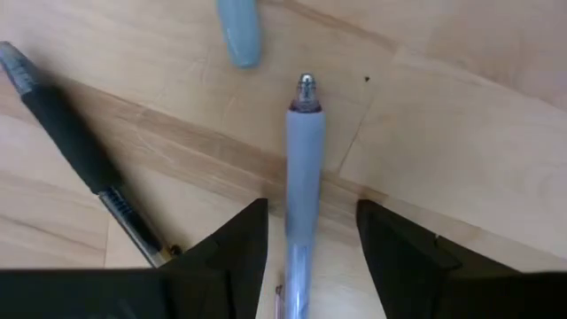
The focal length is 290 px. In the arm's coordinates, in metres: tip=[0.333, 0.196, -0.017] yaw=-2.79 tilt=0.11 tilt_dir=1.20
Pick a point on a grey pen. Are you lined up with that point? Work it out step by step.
Grey pen: pixel (304, 168)
Spot straight below the gripper: (312, 209)
Offset right in the picture ~ -0.004 m
Offset up in the picture ~ 0.025 m
Picture right, in the arm's axes = (cos(yaw), sin(yaw)) = (cos(-2.79), sin(-2.79)) = (-0.939, -0.344)
Picture up, in the arm's axes = (-sin(yaw), cos(yaw)) = (0.344, -0.939)
Move = offset right * picture right + offset up * picture up = -0.004 * (-0.939, -0.344) + 0.025 * (0.344, -0.939) = (0.012, -0.022) m
New position = tip + move = (0.333, 0.196) + (0.012, -0.022) = (0.345, 0.174) m
Distance to move = sqrt(0.012**2 + (-0.022)**2) = 0.025 m
Lined up (within 0.02 m)? 0.025 >= 0.02, so no
